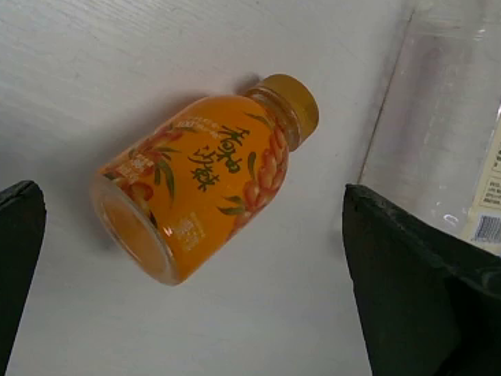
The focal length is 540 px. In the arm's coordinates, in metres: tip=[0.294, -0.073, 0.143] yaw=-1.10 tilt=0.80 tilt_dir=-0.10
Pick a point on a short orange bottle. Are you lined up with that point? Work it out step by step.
Short orange bottle: pixel (201, 178)
Spot straight below the gripper: (70, 113)
Offset right in the image ≈ 0.038 m
Offset up in the image ≈ -0.020 m
Image right, in the arm's axes = (cos(yaw), sin(yaw)) = (cos(-1.10), sin(-1.10)) = (0.454, -0.891)
Image up, in the arm's axes = (-sin(yaw), cos(yaw)) = (0.891, 0.454)
Move = offset right * image right + offset up * image up = 0.038 * (0.454, -0.891) + (-0.020) * (0.891, 0.454) = (-0.001, -0.043) m
Goal = tip + move = (0.294, -0.073) + (-0.001, -0.043) = (0.293, -0.116) m
Length of the move = sqrt((-0.001)^2 + (-0.043)^2) = 0.043 m
Lined up (within 0.02 m)? 0.043 >= 0.02, so no
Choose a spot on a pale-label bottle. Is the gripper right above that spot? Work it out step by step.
Pale-label bottle: pixel (486, 75)
Spot straight below the gripper: (70, 113)
Offset right in the image ≈ 0.207 m
Offset up in the image ≈ 0.015 m
Image right, in the arm's axes = (cos(yaw), sin(yaw)) = (cos(-1.10), sin(-1.10)) = (0.454, -0.891)
Image up, in the arm's axes = (-sin(yaw), cos(yaw)) = (0.891, 0.454)
Move = offset right * image right + offset up * image up = 0.207 * (0.454, -0.891) + 0.015 * (0.891, 0.454) = (0.107, -0.178) m
Goal = tip + move = (0.294, -0.073) + (0.107, -0.178) = (0.401, -0.251) m
Length of the move = sqrt(0.107^2 + (-0.178)^2) = 0.208 m
Lined up (within 0.02 m)? 0.208 >= 0.02, so no
